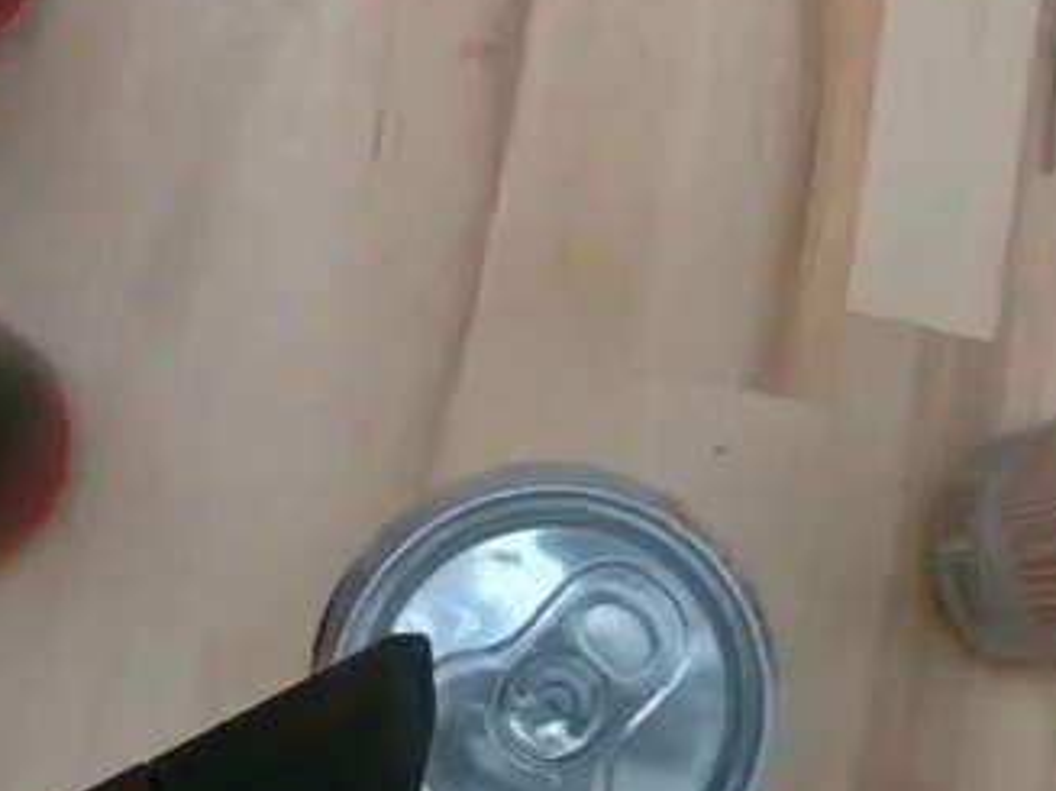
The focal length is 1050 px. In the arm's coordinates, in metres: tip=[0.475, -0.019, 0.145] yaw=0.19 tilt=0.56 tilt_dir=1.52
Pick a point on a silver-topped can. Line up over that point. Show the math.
Silver-topped can: at (544, 705)
Going straight down, the gripper lands at: (738, 672)
Gap right in the picture ≈ -0.024 m
Gap up in the picture ≈ -0.004 m
Picture right, in the arm's axes = (cos(yaw), sin(yaw)) = (cos(0.19), sin(0.19)) = (0.982, 0.189)
Picture up, in the arm's axes = (-sin(yaw), cos(yaw)) = (-0.189, 0.982)
Move = gap right * picture right + gap up * picture up = -0.024 * (0.982, 0.189) + (-0.004) * (-0.189, 0.982) = (-0.023, -0.008) m
Goal = tip + move = (0.475, -0.019) + (-0.023, -0.008) = (0.452, -0.027) m
Distance to move = sqrt((-0.023)^2 + (-0.008)^2) = 0.024 m
Lined up to begin with (within 0.02 m)? 0.024 >= 0.02, so no
